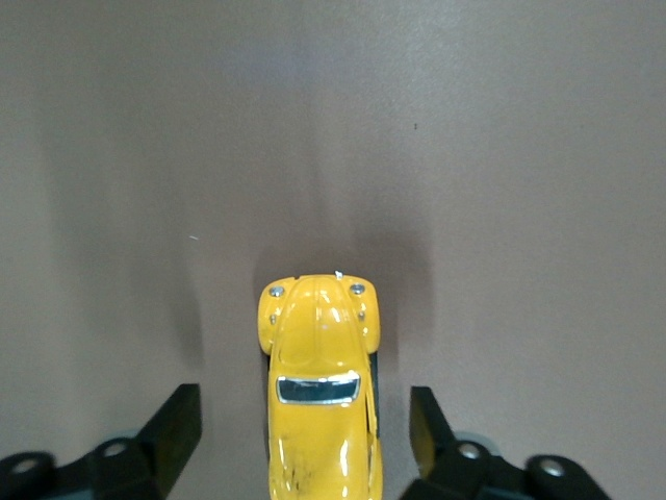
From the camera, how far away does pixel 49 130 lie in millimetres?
163

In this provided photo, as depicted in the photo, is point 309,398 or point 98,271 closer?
point 309,398

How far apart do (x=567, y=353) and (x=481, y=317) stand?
0.04 metres

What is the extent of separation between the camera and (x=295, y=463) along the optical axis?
0.14m

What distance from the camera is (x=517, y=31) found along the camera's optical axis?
0.16 m

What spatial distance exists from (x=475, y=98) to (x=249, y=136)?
91 millimetres

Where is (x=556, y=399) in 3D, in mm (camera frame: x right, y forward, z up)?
(93, 168, -62)

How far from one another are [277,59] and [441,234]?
3.77 inches

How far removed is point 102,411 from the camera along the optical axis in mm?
172

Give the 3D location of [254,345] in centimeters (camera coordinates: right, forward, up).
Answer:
(-3.4, 16.9, -3.9)

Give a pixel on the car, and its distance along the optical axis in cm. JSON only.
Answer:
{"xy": [318, 385], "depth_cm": 13.7}

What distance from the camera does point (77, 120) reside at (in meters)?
0.16

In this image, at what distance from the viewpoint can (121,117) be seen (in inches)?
6.36

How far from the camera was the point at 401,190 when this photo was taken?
0.16 meters

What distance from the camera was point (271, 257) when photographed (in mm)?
166

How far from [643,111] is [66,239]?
0.24 metres

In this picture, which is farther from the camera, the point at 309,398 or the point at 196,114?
the point at 196,114
